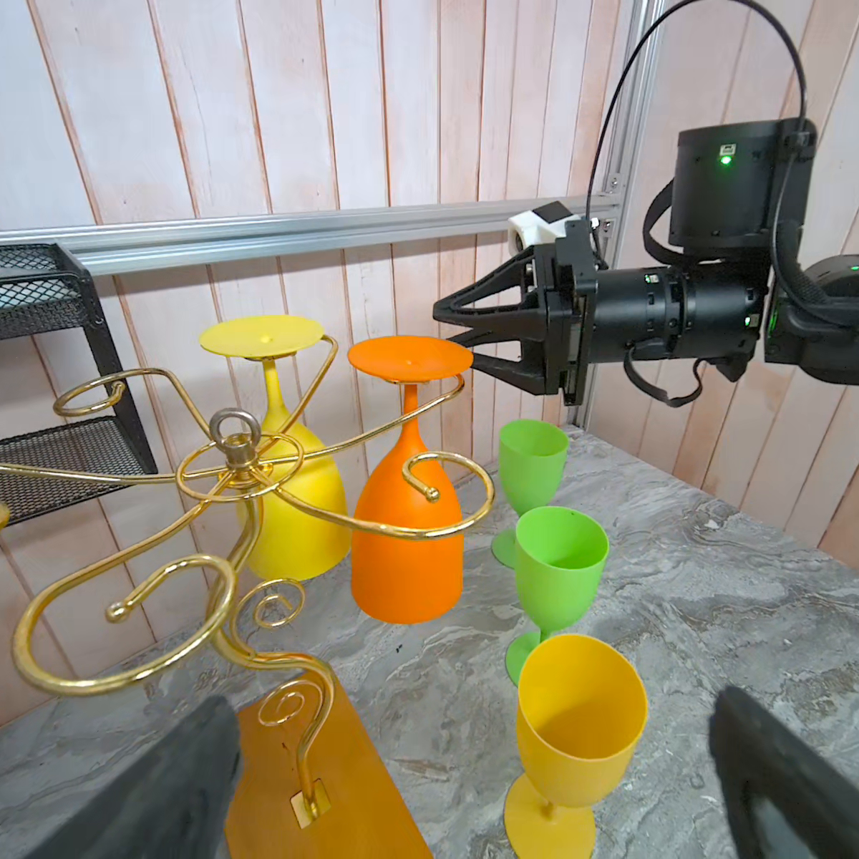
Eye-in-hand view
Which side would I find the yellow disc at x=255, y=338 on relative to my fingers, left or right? left
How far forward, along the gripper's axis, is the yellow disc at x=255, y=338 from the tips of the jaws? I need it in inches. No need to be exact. 9
